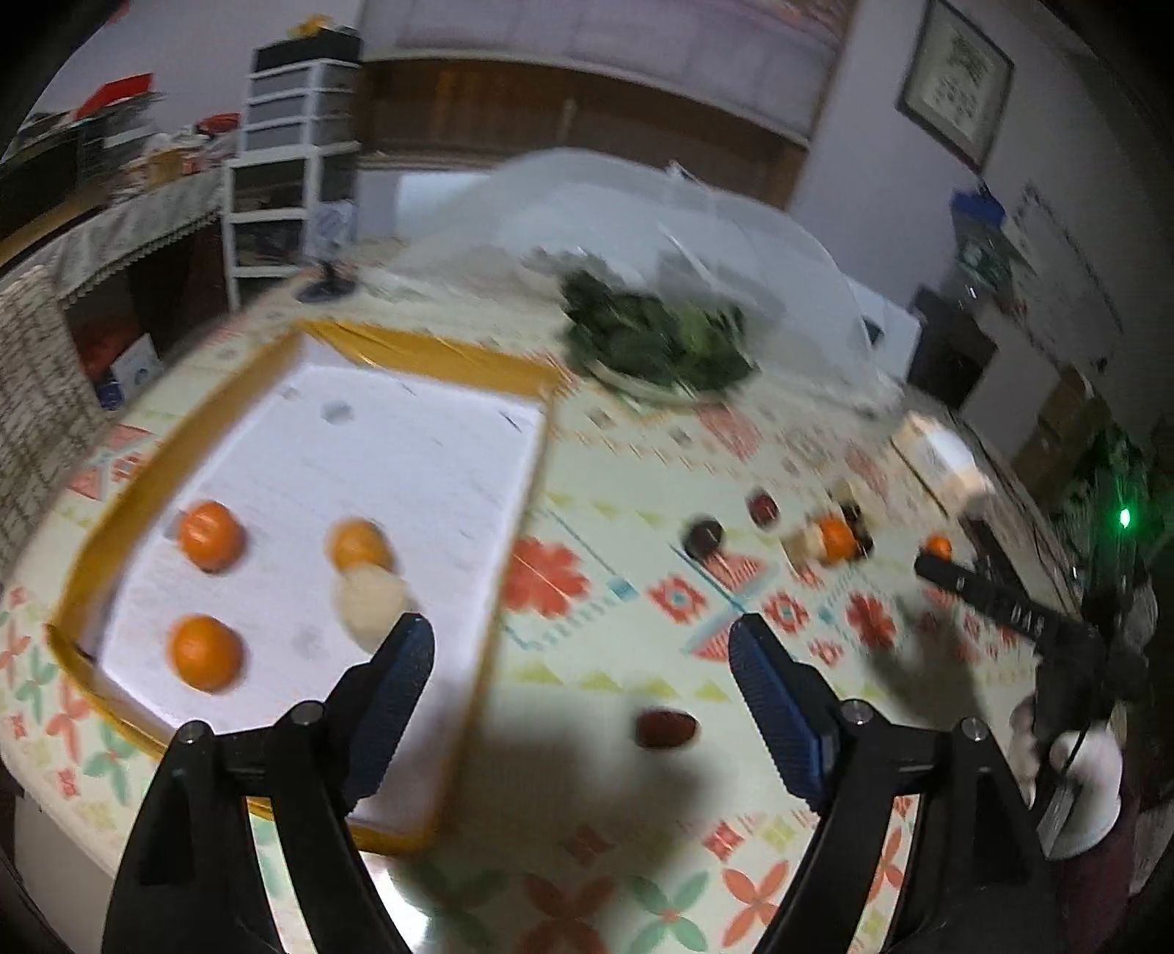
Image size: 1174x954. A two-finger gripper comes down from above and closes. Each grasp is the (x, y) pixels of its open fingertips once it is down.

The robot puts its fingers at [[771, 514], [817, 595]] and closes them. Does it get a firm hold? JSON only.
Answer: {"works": true}

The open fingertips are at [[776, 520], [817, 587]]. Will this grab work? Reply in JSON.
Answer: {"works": true}

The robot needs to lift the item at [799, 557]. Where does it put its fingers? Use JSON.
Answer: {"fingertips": [[775, 527], [821, 578]]}

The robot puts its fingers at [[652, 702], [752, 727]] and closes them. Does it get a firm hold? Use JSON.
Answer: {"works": false, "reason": "slips"}

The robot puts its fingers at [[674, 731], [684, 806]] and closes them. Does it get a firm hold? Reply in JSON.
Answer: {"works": false, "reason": "finger_hits_object"}

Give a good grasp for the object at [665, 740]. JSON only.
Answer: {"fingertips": [[660, 698], [665, 772]]}

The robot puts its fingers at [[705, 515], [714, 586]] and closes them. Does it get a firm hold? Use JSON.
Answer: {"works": true}

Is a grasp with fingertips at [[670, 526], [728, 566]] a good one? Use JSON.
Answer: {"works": true}

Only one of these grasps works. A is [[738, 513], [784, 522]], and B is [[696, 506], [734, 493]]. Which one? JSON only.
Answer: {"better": "A", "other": "misses"}

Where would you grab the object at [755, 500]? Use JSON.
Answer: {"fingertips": [[724, 503], [794, 523]]}

